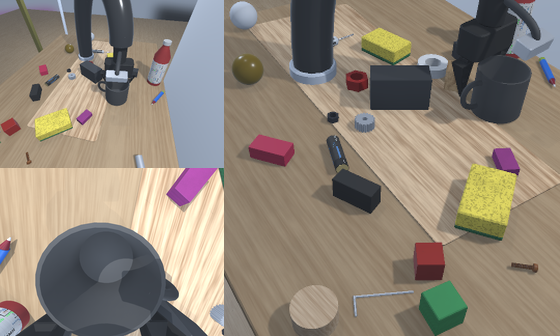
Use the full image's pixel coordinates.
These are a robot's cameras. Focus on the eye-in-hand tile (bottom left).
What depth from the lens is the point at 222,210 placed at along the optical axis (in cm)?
13.0

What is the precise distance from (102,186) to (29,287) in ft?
0.677

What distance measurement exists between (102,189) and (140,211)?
0.065m

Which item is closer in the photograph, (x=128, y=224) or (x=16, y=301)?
(x=128, y=224)

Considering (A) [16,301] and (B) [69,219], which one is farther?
(A) [16,301]

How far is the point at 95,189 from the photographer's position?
12.3cm

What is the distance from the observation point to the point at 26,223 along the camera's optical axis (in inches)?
5.14

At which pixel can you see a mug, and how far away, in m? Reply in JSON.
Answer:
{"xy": [102, 280], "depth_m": 0.145}

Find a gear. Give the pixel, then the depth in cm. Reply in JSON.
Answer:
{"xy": [218, 314], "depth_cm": 15.7}

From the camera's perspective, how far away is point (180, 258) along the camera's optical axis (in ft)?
0.474

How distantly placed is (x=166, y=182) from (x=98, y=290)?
0.181m

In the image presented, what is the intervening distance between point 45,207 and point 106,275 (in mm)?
139

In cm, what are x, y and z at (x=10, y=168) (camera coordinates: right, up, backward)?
(-13.7, 11.3, -11.6)

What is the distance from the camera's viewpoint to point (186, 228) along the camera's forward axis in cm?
13.4

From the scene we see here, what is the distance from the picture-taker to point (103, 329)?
75 mm

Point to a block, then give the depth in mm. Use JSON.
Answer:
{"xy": [189, 184], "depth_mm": 106}

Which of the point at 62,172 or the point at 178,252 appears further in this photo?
the point at 178,252

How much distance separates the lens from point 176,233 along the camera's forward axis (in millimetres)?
136

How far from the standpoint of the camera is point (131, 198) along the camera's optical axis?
0.126 meters

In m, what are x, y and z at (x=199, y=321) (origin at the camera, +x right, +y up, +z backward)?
(0.177, -0.141, -0.173)
